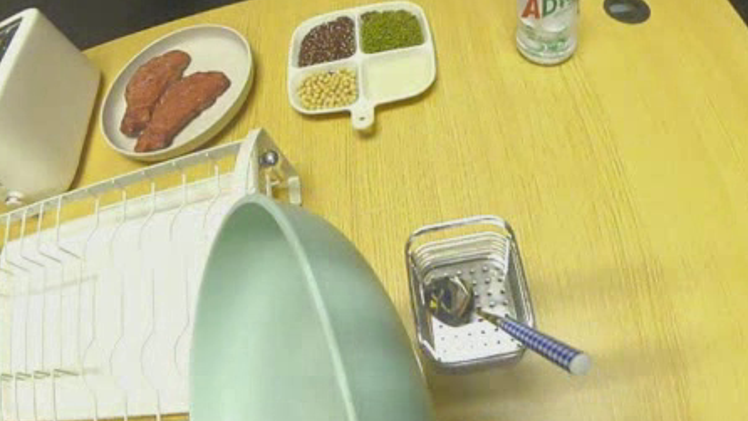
To reach the small metal basket @ (480,275), which way would the divided tray @ (358,61) need to slide across the image, right or left?
1: left 2: right
Answer:
2: right
In the picture, would the small metal basket @ (480,275) be moved right or left to get to the white dish rack @ (74,302)?
1: left 2: right
Answer:
1: left
Seen from the wrist camera, is moving the divided tray @ (358,61) toward the toaster a move to the right or to the left?
1: left 2: right
Answer:
1: left
Moving the toaster toward the small metal basket @ (480,275): up or down, as seen in the picture?
1: up 2: down
Answer:
2: down
Is the gripper opening of 0.1 m too narrow to fit around the divided tray @ (358,61)?
1: Yes 2: No
Answer:
1: Yes
